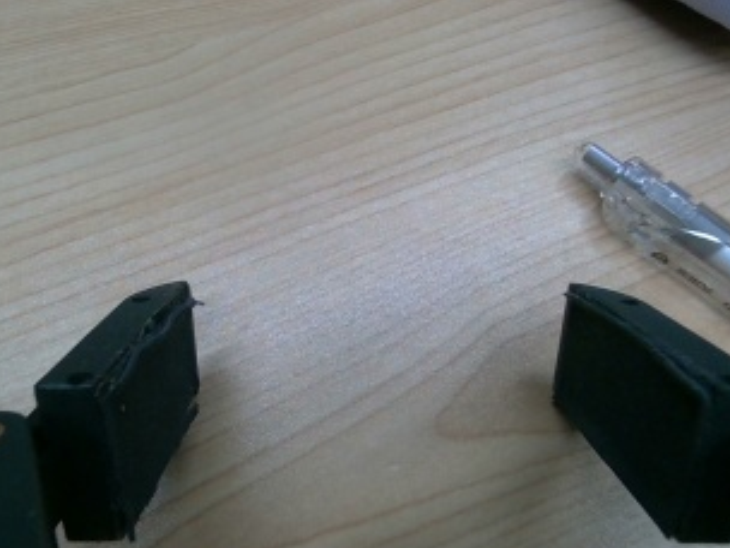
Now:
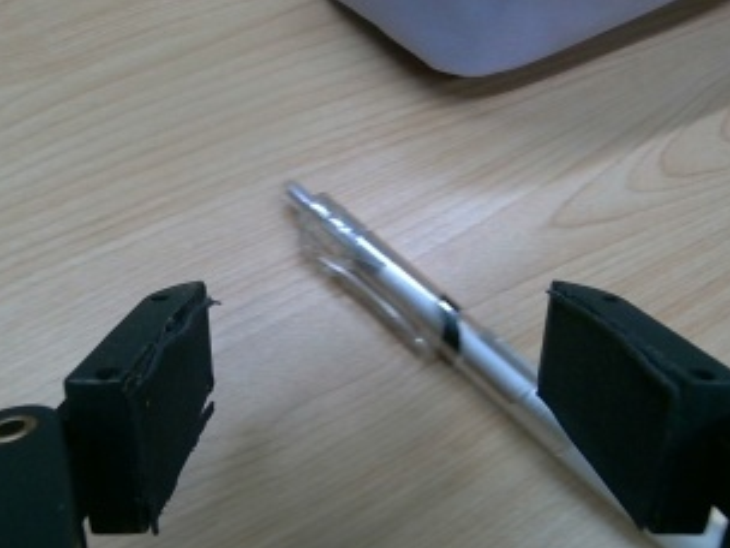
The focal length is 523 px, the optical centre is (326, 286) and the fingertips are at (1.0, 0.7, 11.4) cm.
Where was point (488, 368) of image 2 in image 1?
out of view
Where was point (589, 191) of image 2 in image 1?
out of view
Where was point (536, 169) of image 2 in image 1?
out of view
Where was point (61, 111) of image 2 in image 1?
[299, 58]
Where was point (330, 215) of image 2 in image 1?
[650, 181]
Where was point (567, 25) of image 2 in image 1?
out of view
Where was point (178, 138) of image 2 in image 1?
[434, 92]
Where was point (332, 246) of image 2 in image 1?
[648, 217]
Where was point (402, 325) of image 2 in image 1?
out of view
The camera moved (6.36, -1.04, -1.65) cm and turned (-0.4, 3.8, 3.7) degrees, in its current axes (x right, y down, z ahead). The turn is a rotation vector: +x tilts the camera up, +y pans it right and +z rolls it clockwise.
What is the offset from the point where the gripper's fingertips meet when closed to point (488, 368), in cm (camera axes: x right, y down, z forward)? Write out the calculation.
In image 1: out of view, so can't triangulate
Depth ≈ 12.2 cm
Right of the camera = (x - centre x) * depth / focal length = (488 - 326) * 12.2 / 523 = 3.8 cm
Down from the camera = (y - centre y) * depth / focal length = (368 - 286) * 12.2 / 523 = 1.9 cm
Offset = (right, down, depth) - fingertips = (3.8, 1.9, 12.2) - (1.0, 0.7, 11.4) = (2.8, 1.2, 0.8) cm
Between the fingers? maybe
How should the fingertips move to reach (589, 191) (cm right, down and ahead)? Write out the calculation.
In image 1: out of view, so can't triangulate
Depth ≈ 15.9 cm
Right of the camera = (x - centre x) * depth / focal length = (589 - 326) * 15.9 / 523 = 8.0 cm
Down from the camera = (y - centre y) * depth / focal length = (191 - 286) * 15.9 / 523 = -2.9 cm
Offset = (right, down, depth) - fingertips = (8.0, -2.9, 15.9) - (1.0, 0.7, 11.4) = (7.0, -3.6, 4.5) cm
Between the fingers? no
